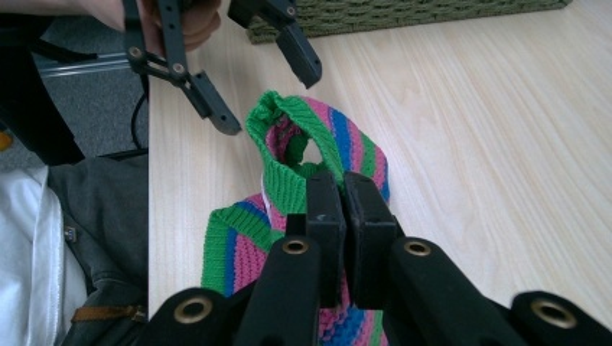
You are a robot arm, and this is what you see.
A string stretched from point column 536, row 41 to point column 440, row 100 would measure 15.0 cm.
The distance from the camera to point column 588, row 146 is 28.2 cm.
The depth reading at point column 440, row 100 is 30.4 cm.
